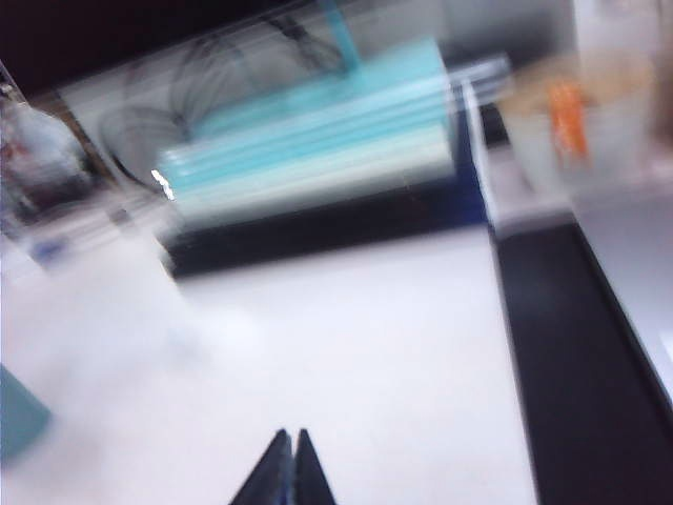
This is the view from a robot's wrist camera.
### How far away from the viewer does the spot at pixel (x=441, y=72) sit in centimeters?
40.1

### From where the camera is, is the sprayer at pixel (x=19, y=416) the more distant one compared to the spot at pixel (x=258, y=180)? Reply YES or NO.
NO

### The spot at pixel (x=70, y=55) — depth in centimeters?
43.7

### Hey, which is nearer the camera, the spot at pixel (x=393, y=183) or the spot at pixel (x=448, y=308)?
spot at pixel (x=448, y=308)

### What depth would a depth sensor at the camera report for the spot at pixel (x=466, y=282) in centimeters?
32.0

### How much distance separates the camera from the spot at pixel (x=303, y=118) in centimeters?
40.0

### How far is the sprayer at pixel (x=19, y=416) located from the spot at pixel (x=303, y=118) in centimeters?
29.5

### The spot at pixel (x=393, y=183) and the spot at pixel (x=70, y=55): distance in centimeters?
32.0

